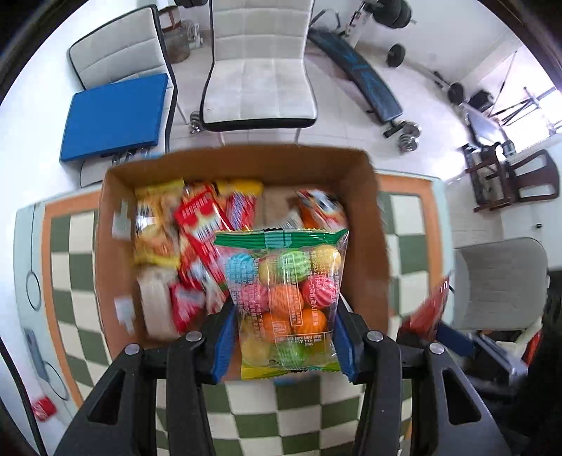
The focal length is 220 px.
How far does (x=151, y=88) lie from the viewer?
20.17 inches

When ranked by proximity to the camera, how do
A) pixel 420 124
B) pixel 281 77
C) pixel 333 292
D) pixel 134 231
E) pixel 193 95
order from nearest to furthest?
pixel 333 292 → pixel 134 231 → pixel 281 77 → pixel 193 95 → pixel 420 124

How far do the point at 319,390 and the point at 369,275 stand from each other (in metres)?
0.222

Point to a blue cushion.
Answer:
[112, 116]

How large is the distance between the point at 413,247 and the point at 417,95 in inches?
74.98

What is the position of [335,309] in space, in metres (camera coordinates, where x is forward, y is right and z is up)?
(0.098, 0.026, -0.035)

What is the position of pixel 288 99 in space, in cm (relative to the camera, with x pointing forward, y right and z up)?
(67.0, 2.4, 50.7)

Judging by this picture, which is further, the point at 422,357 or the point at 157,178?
the point at 157,178

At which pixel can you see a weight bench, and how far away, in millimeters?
(355,73), 1043 millimeters

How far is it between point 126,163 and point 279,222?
222 mm

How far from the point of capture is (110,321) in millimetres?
187

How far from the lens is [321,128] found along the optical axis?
1.133m

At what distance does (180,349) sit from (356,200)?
25.3 cm

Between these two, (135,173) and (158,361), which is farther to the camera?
(135,173)

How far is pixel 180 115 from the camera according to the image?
1.010 meters

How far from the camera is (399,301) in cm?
32.8

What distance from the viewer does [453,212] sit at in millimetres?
1227

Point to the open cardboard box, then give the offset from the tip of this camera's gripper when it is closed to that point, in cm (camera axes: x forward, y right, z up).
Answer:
(242, 161), offset (11.1, -4.7, 12.5)

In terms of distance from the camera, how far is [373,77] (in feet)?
3.527

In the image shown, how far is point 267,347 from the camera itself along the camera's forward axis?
0.100 m
